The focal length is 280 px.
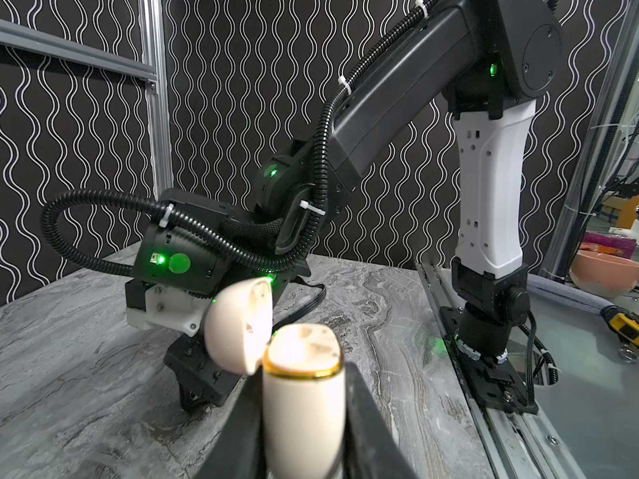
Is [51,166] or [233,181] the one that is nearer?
[51,166]

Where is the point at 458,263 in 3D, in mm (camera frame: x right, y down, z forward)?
(196, 31, 403)

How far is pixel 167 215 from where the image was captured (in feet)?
0.624

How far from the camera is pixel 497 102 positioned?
10.71 inches

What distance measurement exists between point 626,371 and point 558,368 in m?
0.104

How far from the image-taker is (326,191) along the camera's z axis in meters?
0.211

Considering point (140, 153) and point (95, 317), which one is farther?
point (140, 153)

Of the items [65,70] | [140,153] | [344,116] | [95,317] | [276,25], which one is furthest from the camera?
[140,153]

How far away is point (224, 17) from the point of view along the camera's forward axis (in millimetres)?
627

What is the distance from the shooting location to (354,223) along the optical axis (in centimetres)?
73.5

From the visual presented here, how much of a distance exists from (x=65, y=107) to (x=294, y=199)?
2.005 feet

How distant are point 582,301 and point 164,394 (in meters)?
0.760

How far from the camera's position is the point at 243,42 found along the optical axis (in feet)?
2.091

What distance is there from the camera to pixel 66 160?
53.1cm

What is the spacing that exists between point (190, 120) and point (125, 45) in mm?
203

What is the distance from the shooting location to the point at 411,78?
0.233 meters

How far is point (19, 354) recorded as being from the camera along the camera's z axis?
13.95 inches

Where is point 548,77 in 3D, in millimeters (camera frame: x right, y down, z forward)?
(221, -146, 266)

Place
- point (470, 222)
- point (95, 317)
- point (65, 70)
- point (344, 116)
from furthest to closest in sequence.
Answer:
point (65, 70), point (95, 317), point (470, 222), point (344, 116)

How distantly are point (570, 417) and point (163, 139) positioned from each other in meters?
0.961

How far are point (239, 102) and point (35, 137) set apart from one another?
16.18 inches

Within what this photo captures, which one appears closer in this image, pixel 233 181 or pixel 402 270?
pixel 402 270

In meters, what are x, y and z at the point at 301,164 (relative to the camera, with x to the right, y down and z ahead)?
(-0.015, -0.056, 0.215)
